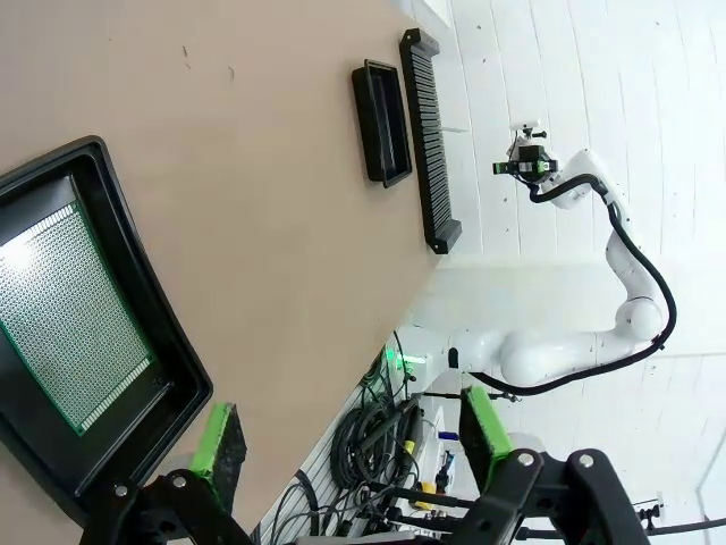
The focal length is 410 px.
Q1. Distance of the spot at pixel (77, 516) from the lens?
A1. 15.7 cm.

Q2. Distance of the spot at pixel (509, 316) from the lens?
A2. 201.9 cm.

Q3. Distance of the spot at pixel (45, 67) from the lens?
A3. 16.4 cm.

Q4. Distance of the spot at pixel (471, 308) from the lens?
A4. 209.7 cm.

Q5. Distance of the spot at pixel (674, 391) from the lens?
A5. 191.5 cm.

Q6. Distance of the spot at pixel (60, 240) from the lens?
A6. 18.8 cm.

